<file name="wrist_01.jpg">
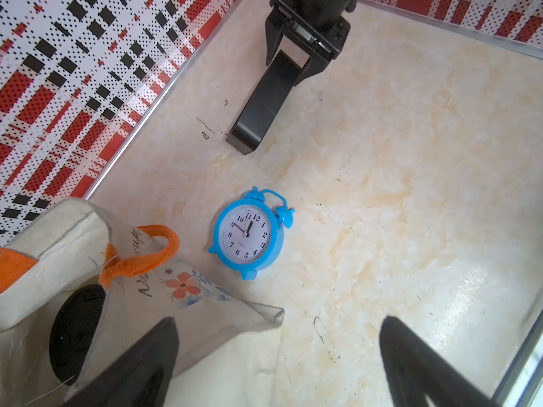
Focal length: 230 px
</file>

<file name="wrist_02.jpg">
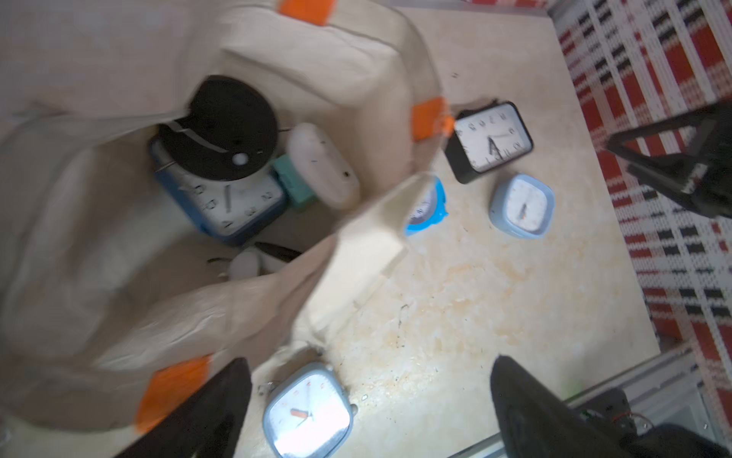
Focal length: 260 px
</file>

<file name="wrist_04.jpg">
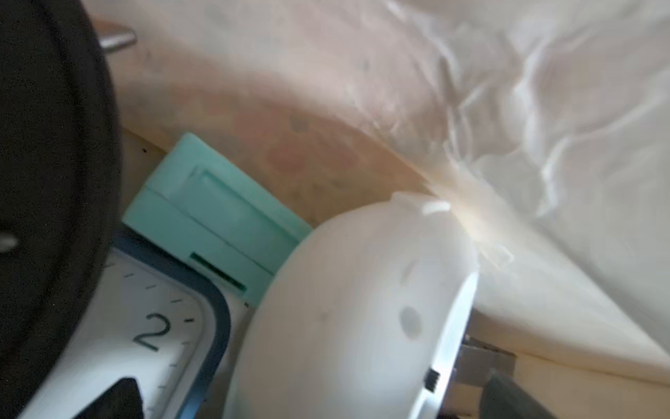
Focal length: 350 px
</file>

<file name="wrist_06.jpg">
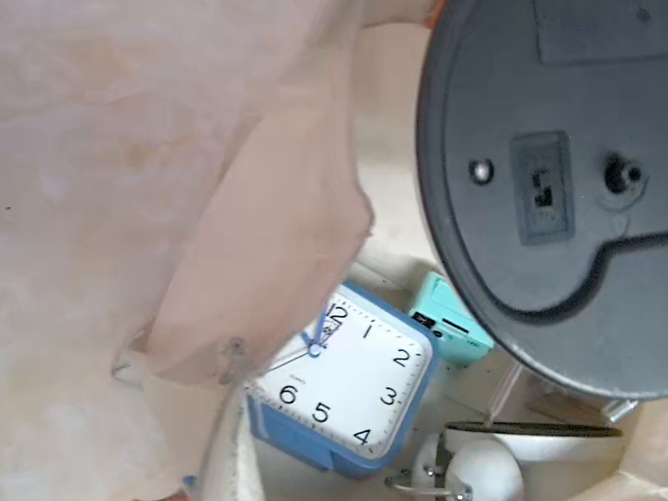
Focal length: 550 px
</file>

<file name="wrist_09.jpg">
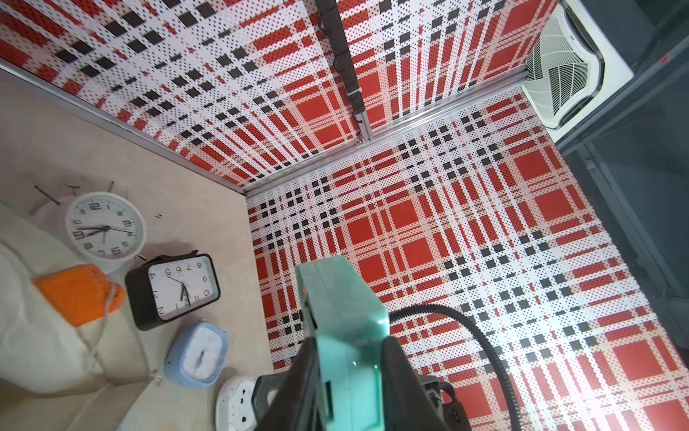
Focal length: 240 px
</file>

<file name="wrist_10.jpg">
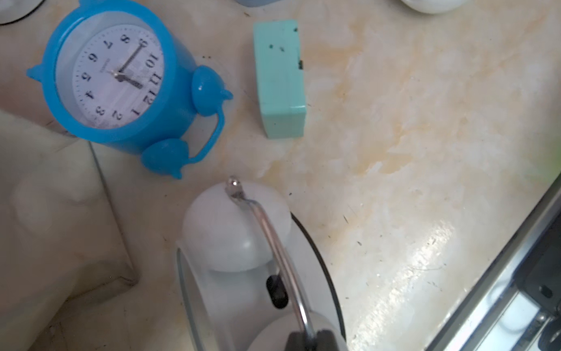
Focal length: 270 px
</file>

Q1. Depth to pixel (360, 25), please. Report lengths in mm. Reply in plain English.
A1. 238 millimeters, roughly.

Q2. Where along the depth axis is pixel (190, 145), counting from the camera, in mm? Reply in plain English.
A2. 250 millimeters.

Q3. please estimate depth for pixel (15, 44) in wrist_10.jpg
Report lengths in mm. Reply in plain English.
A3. Roughly 285 millimeters.

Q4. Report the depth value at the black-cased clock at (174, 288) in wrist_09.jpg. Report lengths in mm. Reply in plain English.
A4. 436 millimeters.

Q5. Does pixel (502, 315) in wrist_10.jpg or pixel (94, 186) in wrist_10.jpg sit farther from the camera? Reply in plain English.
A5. I'd go with pixel (94, 186) in wrist_10.jpg.

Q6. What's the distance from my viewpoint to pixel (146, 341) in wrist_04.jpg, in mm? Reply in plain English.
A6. Close to 113 millimeters.

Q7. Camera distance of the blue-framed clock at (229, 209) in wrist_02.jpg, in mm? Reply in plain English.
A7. Roughly 317 millimeters.

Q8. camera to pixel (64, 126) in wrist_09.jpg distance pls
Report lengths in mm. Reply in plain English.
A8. About 381 millimeters.

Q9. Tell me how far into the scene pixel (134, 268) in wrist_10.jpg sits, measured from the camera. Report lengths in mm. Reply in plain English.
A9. 243 millimeters or so.

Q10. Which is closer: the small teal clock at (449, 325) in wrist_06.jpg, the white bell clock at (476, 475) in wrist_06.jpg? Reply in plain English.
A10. The white bell clock is closest.

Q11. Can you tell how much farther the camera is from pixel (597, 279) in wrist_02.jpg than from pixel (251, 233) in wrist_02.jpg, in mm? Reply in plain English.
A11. The gap is 155 millimeters.

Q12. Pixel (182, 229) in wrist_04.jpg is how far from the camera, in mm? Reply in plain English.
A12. Roughly 98 millimeters from the viewpoint.

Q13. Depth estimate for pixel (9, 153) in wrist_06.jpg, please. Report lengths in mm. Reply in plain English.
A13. Maybe 434 millimeters.

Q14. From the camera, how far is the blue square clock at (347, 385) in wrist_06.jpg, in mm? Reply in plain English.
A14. It's roughly 364 millimeters from the lens.

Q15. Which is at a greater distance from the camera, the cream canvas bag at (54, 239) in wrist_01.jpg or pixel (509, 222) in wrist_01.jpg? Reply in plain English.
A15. Pixel (509, 222) in wrist_01.jpg, it's more distant.

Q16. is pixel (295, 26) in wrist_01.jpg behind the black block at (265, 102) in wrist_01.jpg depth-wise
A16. No.

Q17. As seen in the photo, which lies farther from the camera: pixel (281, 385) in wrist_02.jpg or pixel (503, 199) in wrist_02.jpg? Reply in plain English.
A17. Pixel (503, 199) in wrist_02.jpg, I'd say.

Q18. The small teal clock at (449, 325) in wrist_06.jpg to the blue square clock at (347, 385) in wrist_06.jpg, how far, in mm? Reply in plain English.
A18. They're about 75 millimeters apart.

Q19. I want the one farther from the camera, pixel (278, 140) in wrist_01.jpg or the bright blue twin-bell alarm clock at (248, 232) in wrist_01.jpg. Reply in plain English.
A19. Pixel (278, 140) in wrist_01.jpg is the farther one.

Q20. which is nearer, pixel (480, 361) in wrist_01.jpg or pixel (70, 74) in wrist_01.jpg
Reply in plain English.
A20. The nearer one is pixel (480, 361) in wrist_01.jpg.

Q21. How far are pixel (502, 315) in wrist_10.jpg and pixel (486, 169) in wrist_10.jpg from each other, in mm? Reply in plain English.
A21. My estimate is 110 millimeters.

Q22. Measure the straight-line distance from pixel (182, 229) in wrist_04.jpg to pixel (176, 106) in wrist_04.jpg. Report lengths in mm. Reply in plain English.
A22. I'd say 44 millimeters.

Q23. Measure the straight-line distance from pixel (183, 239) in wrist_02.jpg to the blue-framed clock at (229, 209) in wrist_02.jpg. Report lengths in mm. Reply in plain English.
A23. My estimate is 59 millimeters.

